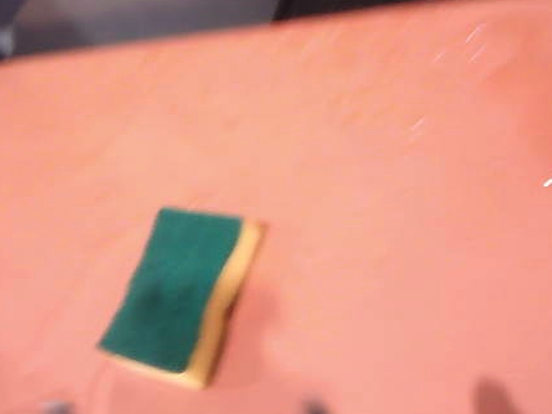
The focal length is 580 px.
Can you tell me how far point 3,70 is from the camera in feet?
2.120

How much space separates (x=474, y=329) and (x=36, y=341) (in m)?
0.294

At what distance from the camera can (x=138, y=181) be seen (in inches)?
18.17

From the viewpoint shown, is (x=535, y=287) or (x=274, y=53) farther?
(x=274, y=53)

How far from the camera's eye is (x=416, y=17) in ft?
1.435

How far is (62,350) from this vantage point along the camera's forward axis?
404mm

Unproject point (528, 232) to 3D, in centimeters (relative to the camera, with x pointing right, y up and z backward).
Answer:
(13.4, -1.3, -32.2)

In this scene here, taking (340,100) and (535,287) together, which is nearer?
(535,287)

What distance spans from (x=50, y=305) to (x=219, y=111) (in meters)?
0.196

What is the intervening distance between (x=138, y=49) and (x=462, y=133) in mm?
334

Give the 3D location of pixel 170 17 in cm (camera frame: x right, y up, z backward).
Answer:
(-11.0, 19.9, -59.9)

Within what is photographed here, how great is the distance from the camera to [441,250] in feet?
1.099

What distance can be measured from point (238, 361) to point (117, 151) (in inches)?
9.06

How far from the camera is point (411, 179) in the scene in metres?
0.366

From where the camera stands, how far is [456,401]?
0.293 metres

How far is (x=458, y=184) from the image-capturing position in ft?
1.156

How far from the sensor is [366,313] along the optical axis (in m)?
0.333

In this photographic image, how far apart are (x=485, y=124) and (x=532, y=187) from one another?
0.175ft

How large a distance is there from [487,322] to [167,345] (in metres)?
0.172

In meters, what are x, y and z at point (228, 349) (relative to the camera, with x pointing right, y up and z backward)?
(-0.029, -0.085, -0.354)
